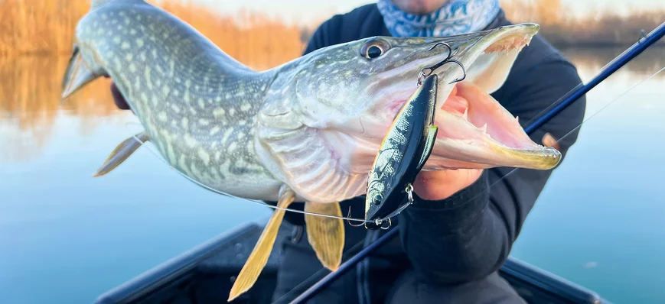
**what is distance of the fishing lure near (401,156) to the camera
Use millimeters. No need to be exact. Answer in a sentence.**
The camera sees the fishing lure near (401,156) at a depth of 457 mm.

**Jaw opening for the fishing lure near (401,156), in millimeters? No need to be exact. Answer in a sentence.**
The true width of the fishing lure near (401,156) is 36 mm.

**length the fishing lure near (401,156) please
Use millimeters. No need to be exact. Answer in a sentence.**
The span of the fishing lure near (401,156) along its longest direction is 130 mm.

